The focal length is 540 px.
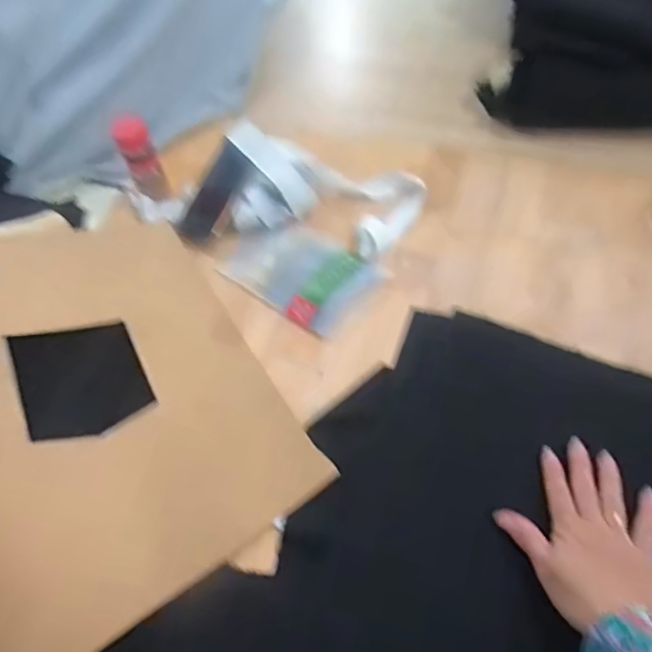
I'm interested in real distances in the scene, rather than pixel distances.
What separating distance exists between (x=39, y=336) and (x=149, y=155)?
0.893 ft

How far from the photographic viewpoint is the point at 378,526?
0.473m

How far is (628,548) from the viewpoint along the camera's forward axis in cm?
41.9

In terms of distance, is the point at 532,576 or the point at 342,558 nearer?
the point at 532,576

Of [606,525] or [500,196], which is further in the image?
[500,196]

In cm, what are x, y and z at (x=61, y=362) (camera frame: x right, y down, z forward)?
(-26.3, 3.7, 54.1)

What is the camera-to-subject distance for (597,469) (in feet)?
1.543

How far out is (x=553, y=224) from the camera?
64.2cm

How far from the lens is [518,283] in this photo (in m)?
0.602

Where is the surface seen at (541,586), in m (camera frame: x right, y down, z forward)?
(0.163, 0.197, 0.411)

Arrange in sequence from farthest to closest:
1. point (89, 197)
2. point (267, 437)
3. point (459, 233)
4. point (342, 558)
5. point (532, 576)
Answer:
point (89, 197)
point (459, 233)
point (267, 437)
point (342, 558)
point (532, 576)

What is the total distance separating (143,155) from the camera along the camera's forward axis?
67.6cm

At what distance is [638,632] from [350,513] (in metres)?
0.225

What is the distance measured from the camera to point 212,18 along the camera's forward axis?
82.0 cm

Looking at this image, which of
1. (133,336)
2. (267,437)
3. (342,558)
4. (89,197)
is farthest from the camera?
(89,197)

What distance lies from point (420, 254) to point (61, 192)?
0.521 meters

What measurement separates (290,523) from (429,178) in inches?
18.94

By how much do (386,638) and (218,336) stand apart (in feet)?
1.090

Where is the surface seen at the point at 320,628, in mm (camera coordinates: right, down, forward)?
(-4, 249, 446)

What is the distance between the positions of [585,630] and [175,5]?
89.1 centimetres

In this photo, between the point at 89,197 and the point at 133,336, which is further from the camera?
the point at 89,197

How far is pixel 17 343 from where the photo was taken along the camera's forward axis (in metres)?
0.527

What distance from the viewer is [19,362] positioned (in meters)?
0.520
